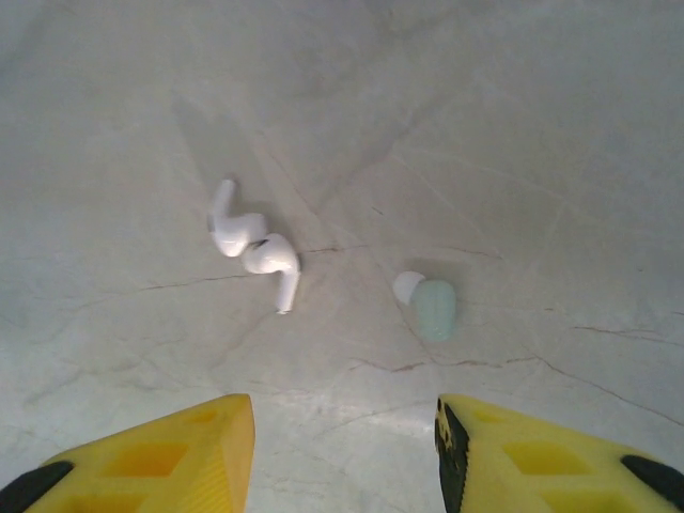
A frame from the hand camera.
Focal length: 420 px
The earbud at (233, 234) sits 9.9 centimeters from the gripper's fingertips.
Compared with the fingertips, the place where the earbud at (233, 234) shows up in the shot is higher.
